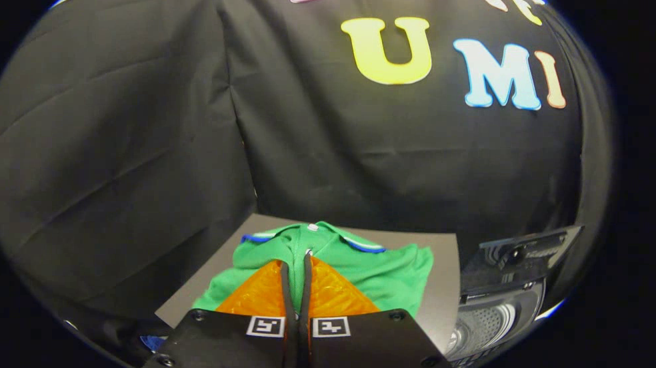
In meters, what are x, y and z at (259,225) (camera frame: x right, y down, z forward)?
(-0.124, 0.089, 0.382)

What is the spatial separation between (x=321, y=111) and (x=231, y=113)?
0.35m

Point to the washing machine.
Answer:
[497,317]

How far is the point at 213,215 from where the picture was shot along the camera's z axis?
74.6 centimetres

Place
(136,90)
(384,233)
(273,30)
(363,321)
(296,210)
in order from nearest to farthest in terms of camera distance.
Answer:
1. (363,321)
2. (384,233)
3. (136,90)
4. (273,30)
5. (296,210)

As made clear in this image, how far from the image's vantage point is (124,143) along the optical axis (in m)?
0.42

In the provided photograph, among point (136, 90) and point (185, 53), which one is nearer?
point (136, 90)

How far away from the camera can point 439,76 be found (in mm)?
630

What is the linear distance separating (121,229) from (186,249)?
0.27 metres

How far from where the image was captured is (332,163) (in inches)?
34.29

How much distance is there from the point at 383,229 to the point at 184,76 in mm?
1077

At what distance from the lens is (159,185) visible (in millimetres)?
548

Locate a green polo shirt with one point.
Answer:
(364, 263)

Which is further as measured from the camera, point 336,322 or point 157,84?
point 157,84

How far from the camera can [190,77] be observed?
22.06 inches

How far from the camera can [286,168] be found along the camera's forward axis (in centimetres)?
88.6

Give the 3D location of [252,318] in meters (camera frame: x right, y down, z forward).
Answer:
(-0.028, 0.062, 0.067)

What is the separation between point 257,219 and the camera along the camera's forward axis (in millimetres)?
401

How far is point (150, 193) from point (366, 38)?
0.96 m
